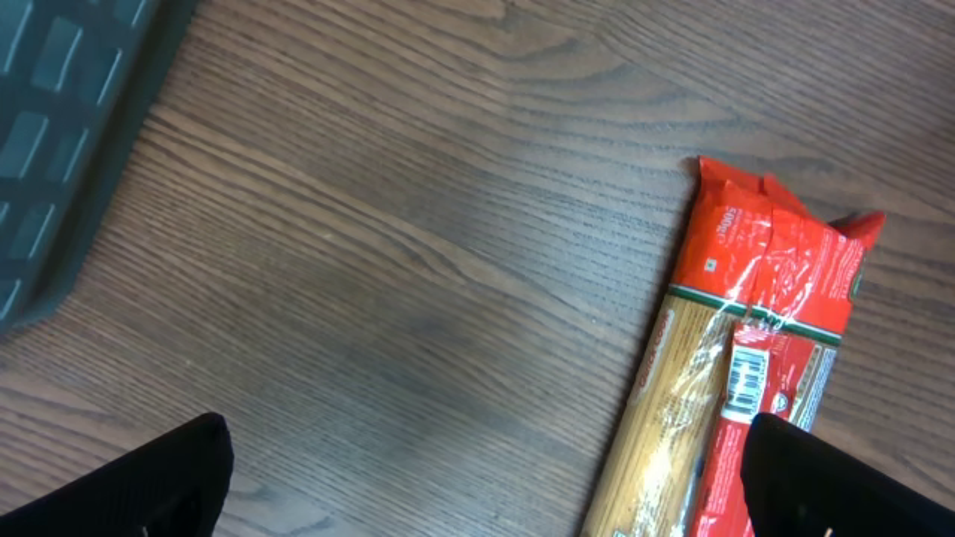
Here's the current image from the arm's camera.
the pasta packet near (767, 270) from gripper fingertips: 7.1 in.
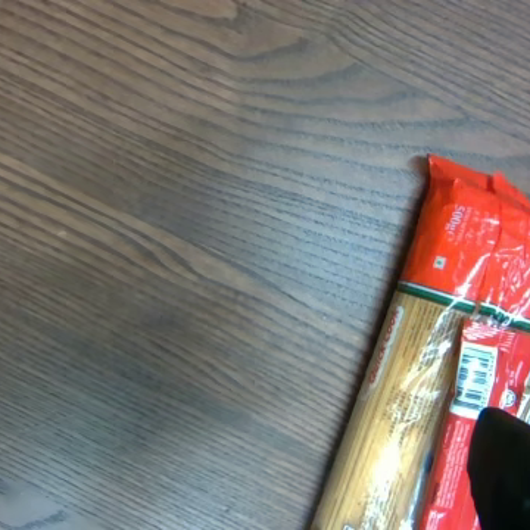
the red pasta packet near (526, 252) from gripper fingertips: 7.5 in.
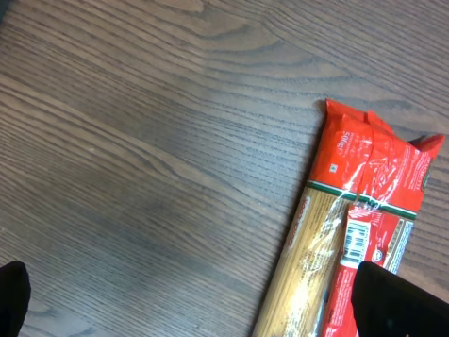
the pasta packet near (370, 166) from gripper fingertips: 7.1 in.
